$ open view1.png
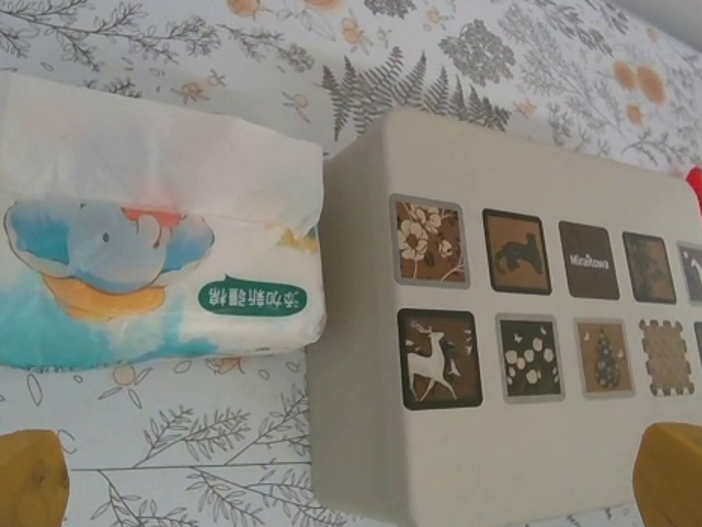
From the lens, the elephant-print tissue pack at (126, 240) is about 8 inches away.
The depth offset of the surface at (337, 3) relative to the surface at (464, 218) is 4 inches.
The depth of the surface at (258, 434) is 11 inches.
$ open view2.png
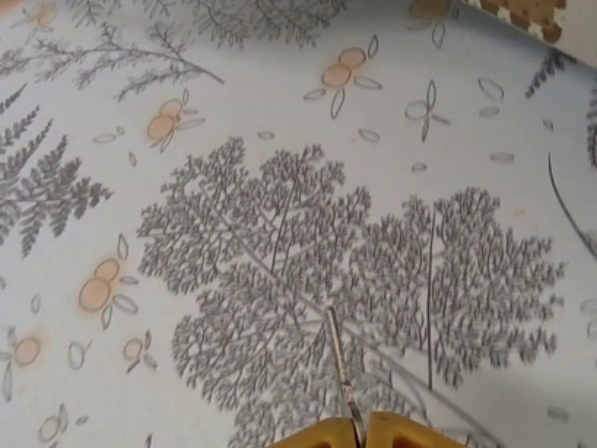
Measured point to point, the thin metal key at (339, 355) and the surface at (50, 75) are 7 inches apart.
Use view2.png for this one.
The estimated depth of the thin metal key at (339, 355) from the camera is 5 inches.
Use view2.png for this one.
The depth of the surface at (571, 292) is 5 inches.
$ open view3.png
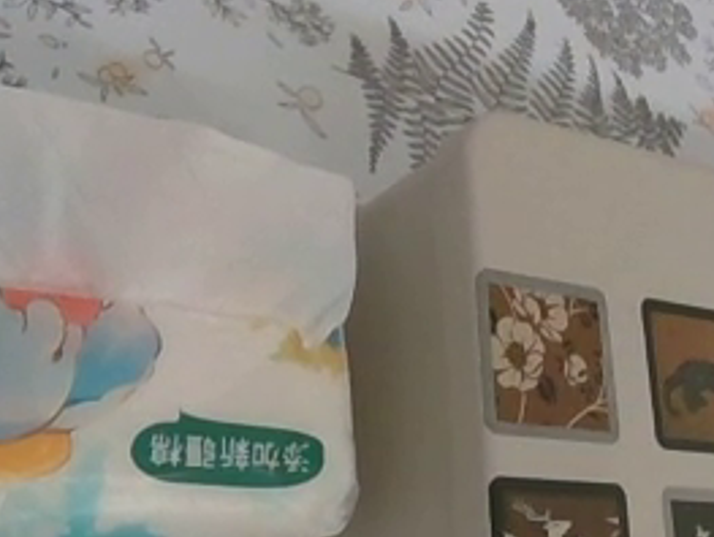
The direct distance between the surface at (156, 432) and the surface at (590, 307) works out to 4 inches.
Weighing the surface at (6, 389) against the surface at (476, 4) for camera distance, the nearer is the surface at (6, 389).
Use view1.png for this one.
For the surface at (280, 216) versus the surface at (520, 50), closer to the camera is the surface at (280, 216).
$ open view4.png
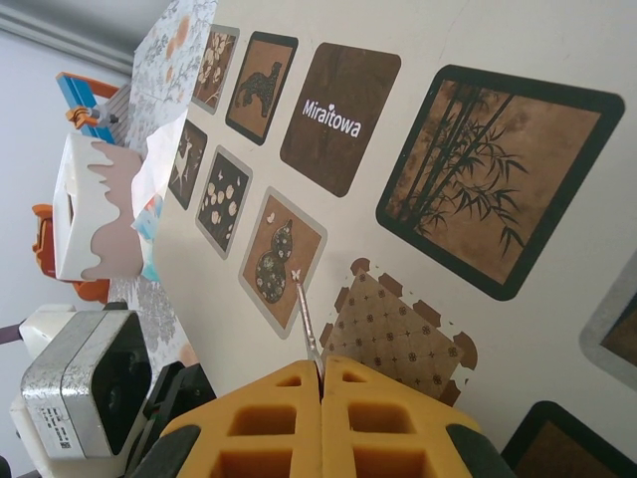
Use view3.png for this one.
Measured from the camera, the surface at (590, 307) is 10 inches away.
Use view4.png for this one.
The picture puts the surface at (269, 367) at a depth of 5 inches.
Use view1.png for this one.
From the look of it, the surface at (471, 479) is 9 inches from the camera.
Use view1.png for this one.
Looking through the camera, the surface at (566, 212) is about 12 inches away.
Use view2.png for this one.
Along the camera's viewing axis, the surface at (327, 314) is 6 inches out.
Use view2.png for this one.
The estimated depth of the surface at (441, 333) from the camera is 5 inches.
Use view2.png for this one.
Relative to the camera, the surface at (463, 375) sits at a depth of 5 inches.
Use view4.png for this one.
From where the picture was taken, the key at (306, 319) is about 4 inches away.
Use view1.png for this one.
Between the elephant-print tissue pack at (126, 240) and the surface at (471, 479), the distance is 6 inches.
